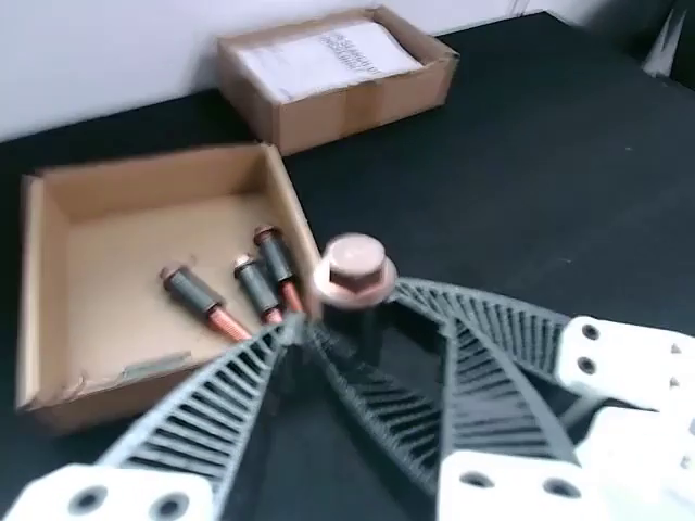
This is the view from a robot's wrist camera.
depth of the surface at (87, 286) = 29 centimetres
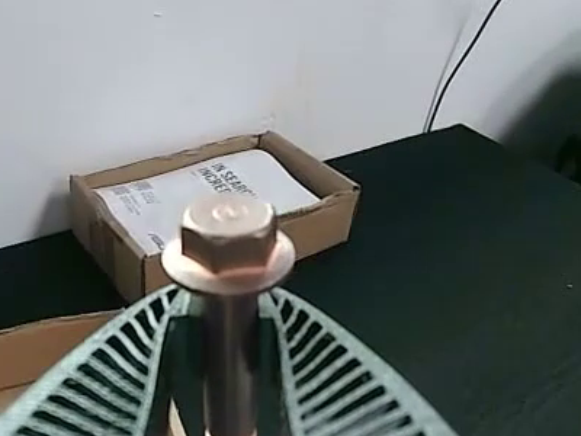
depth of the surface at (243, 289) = 11 centimetres
